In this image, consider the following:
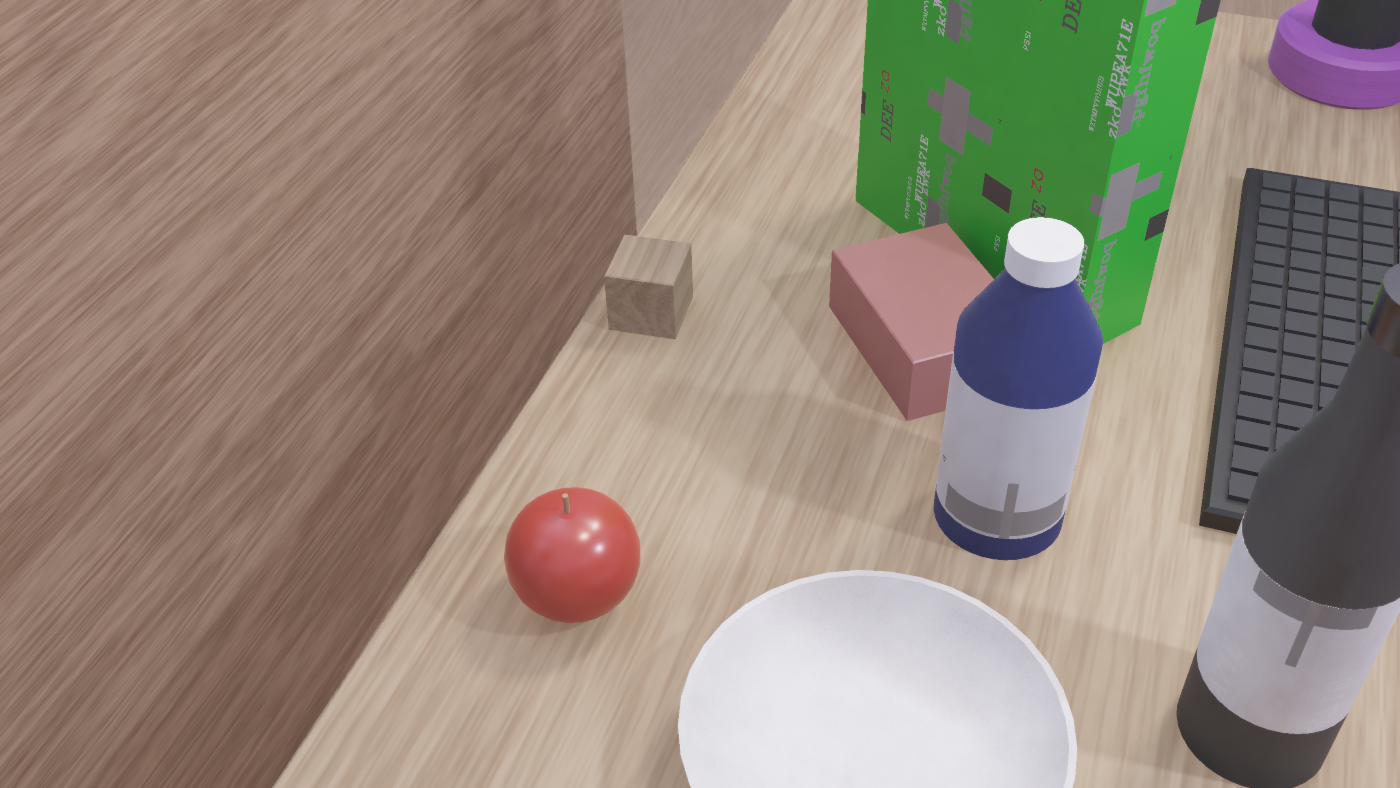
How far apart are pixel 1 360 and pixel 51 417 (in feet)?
0.152

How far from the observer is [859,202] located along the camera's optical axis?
861 mm

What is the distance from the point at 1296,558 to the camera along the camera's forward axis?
47.8 centimetres

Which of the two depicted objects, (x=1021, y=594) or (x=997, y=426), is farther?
(x=1021, y=594)

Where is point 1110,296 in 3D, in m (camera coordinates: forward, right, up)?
(0.735, 0.216, 0.051)

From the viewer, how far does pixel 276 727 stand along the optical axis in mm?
925

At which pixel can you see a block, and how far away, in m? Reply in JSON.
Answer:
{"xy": [649, 286], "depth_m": 0.751}

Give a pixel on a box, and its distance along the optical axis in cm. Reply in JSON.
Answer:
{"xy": [907, 309], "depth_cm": 72.2}

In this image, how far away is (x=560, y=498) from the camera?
611 mm

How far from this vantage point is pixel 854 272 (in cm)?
74.6

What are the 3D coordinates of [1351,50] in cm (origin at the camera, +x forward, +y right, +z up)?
(91.7, 42.8, 22.5)

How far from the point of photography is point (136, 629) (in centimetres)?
76.0

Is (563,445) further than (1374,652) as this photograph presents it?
Yes

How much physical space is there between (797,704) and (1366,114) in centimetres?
61.0

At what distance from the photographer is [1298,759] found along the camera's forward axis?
544mm

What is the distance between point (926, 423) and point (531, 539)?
0.228m

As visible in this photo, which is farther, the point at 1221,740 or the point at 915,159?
the point at 915,159

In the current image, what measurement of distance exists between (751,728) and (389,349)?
47.9cm

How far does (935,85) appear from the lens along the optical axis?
0.753 metres
